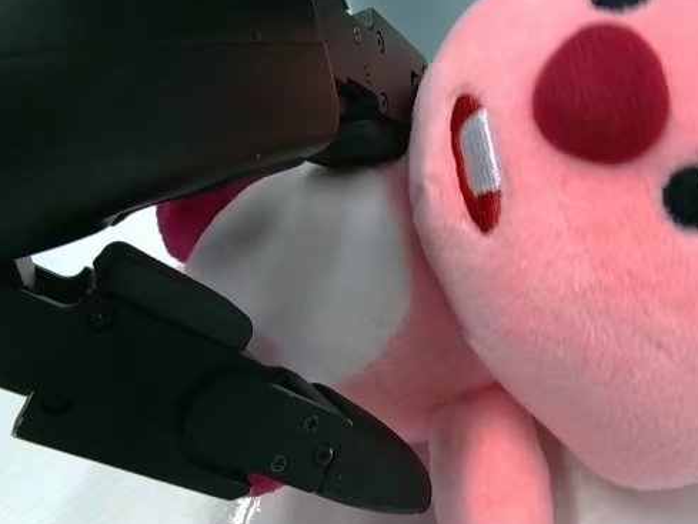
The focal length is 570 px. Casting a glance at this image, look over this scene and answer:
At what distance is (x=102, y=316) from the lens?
8.2 cm

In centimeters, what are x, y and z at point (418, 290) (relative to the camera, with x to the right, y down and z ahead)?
(1.4, 0.6, 11.6)

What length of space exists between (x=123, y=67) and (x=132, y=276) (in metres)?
0.034

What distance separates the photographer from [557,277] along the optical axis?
8.9cm

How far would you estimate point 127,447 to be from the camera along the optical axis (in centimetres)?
8.6

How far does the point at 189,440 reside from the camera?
0.297 feet

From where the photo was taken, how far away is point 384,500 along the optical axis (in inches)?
4.31

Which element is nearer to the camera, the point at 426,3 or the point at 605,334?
the point at 605,334

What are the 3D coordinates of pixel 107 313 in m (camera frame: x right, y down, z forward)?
(-0.035, 0.008, 0.082)

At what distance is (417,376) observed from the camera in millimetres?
126

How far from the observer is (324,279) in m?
0.125

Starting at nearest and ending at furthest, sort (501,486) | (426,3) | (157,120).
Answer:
1. (157,120)
2. (501,486)
3. (426,3)

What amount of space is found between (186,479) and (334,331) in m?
0.045

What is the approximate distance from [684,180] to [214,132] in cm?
6.6

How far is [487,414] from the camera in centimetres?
12.8

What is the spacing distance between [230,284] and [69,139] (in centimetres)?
7.7

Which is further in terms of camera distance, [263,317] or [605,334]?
[263,317]

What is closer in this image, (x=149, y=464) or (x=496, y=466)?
(x=149, y=464)

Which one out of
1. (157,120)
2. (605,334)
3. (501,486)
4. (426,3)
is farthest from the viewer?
(426,3)

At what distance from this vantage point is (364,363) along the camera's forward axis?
0.123 m

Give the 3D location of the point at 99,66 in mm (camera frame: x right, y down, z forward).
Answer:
(-27, -21, 61)

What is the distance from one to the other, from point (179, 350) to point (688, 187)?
80 mm

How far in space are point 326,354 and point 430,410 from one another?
31 millimetres
